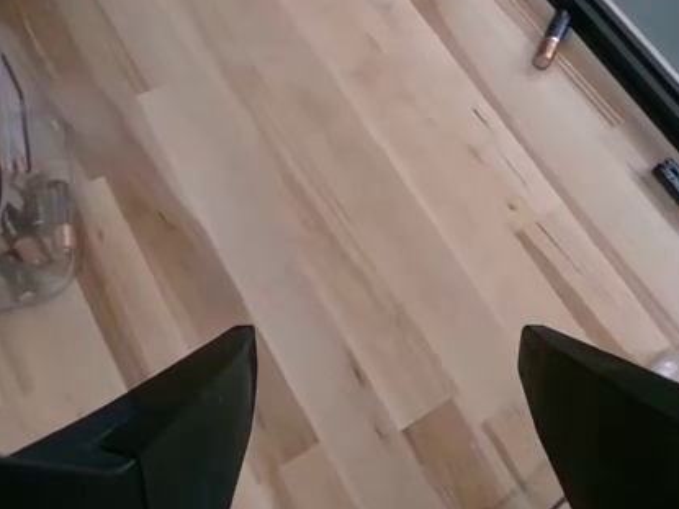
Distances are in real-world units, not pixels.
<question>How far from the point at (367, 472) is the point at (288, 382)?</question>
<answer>Roughly 0.071m</answer>
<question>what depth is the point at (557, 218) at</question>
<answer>Roughly 0.361m</answer>
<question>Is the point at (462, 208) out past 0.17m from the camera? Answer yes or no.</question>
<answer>Yes</answer>
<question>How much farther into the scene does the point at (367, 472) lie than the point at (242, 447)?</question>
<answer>Roughly 0.217m</answer>
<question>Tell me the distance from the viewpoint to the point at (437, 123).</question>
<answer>Roughly 0.384m</answer>
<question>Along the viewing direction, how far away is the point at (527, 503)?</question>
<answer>Roughly 0.307m</answer>
